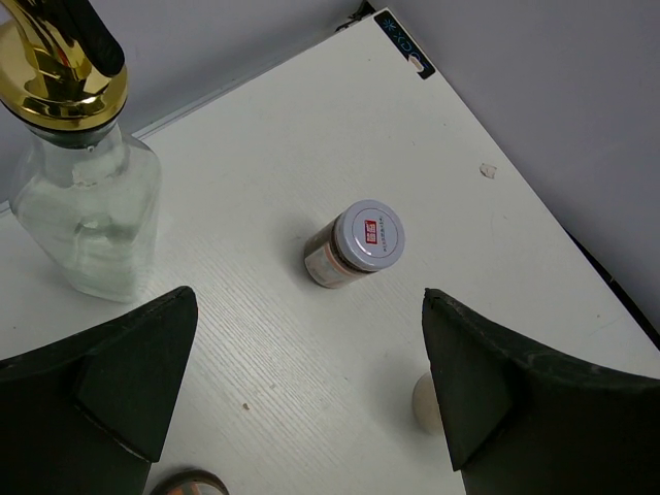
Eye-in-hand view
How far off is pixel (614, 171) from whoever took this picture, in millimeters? approx. 527 millimeters
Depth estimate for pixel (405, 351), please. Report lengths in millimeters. approx. 436 millimeters
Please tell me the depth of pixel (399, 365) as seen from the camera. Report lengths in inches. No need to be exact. approx. 17 inches
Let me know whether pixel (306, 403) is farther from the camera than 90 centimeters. no
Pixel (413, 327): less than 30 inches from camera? yes
